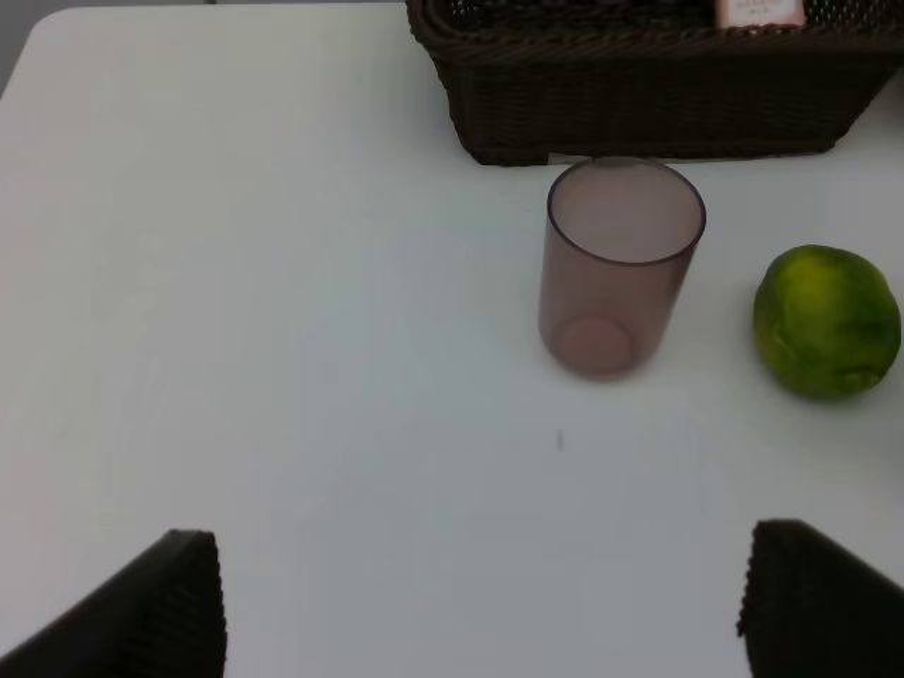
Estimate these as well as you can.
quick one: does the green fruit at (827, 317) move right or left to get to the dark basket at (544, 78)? left
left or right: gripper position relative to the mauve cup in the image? left
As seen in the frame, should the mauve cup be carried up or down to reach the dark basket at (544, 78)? up
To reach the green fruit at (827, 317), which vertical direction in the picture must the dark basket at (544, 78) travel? down
